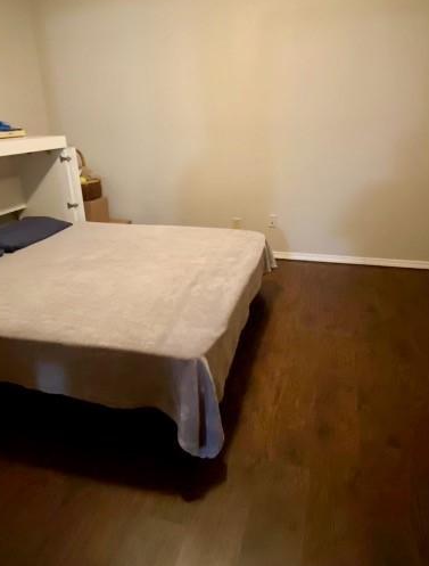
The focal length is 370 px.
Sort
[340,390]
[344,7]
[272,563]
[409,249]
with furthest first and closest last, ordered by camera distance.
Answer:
[409,249] > [344,7] > [340,390] > [272,563]

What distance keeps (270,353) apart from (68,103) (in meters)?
3.12

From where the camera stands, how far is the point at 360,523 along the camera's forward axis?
138cm

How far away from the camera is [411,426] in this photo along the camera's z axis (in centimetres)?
173

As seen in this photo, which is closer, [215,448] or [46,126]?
[215,448]

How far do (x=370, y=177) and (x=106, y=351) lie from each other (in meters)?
2.61

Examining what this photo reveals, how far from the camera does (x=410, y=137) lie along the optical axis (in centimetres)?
285

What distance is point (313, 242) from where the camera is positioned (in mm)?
3410

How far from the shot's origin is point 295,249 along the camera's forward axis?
349 centimetres

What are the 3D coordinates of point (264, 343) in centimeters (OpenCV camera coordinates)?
(30, 34, 232)

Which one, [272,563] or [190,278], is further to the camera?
[190,278]

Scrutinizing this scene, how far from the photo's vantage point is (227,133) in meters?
3.26

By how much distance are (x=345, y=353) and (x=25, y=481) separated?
65.4 inches

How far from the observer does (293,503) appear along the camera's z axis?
4.75 ft

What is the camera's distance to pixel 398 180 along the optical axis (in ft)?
9.83

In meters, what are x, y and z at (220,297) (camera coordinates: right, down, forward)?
(0.03, 0.05, 1.77)

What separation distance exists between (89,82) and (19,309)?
2.69 m

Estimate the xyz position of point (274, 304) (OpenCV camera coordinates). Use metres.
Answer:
(0.44, 0.13, 2.73)

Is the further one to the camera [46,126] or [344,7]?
[46,126]

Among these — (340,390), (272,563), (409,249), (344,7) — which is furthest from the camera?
(409,249)

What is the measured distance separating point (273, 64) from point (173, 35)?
92 cm

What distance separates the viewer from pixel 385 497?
145cm

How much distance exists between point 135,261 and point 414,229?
7.72 ft
